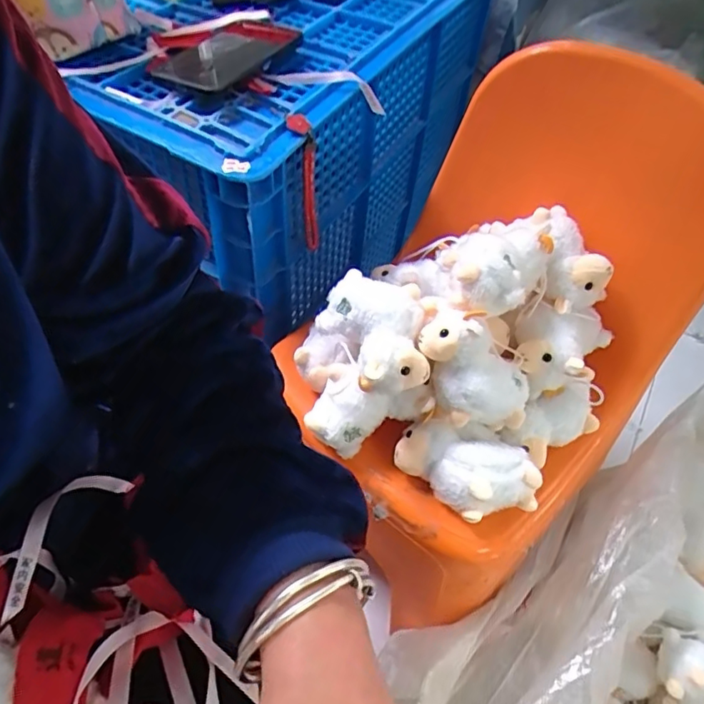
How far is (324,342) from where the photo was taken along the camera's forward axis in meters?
0.531

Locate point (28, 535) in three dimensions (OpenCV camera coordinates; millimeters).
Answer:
(-185, 105, 318)

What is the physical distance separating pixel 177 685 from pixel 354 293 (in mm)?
321

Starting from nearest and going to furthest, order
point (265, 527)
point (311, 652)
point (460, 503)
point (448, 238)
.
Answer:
point (311, 652)
point (265, 527)
point (460, 503)
point (448, 238)

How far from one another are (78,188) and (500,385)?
36.2 centimetres

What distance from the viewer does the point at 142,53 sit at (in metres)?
0.556

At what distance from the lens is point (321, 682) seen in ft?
0.672

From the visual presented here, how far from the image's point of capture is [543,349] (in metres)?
0.515

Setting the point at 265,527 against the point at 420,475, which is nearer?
the point at 265,527

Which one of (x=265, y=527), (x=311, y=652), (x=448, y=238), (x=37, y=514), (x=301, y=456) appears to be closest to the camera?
(x=311, y=652)

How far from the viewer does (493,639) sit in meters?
0.615

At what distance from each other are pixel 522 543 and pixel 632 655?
273 mm

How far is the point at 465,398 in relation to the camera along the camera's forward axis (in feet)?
1.581

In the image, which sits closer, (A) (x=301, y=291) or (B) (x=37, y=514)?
(B) (x=37, y=514)

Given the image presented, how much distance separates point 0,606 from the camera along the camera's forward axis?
300 millimetres

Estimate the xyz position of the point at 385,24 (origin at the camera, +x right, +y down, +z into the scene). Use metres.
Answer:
(0.038, -0.366, 0.621)

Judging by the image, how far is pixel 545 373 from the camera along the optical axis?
52.7 cm

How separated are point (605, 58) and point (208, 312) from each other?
0.403m

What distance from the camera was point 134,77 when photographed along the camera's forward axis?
54.3 centimetres

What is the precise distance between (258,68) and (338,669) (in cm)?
53.3

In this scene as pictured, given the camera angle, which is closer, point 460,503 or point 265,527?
point 265,527

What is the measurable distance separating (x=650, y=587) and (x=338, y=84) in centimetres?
58.8

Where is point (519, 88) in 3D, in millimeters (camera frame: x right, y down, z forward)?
(193, -304, 642)
